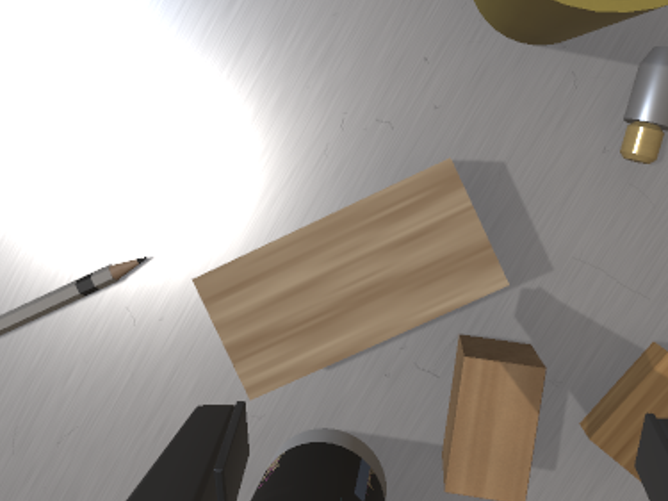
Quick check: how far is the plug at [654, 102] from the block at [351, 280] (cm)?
It's about 12.7 cm.
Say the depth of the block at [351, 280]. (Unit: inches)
That's 9.1 in.
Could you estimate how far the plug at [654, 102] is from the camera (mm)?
241 mm or so.
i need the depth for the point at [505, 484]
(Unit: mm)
I'd say 245 mm.
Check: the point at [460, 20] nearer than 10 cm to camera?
no
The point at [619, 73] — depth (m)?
The camera is 0.258 m from the point at [619, 73].
